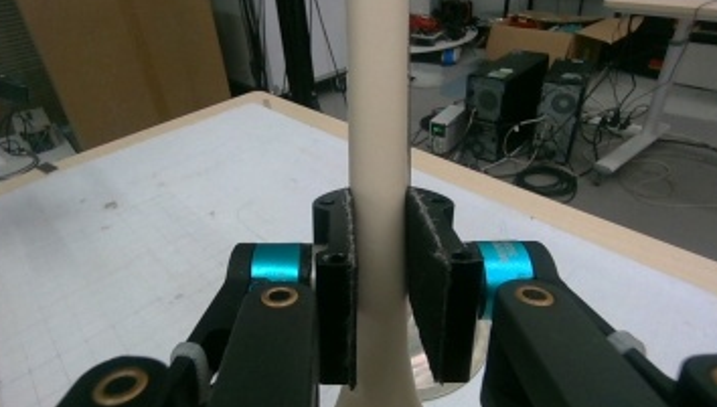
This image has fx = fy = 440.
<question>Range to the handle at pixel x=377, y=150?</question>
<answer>Close to 10.2 cm.</answer>
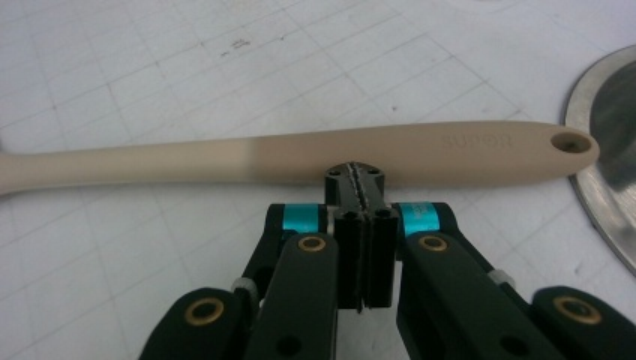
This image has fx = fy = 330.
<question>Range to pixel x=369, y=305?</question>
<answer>Close to 7.7 cm.</answer>
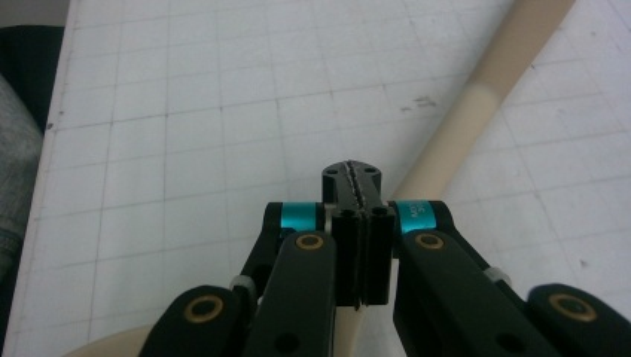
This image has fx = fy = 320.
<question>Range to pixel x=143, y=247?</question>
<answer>Close to 11.4 cm.</answer>
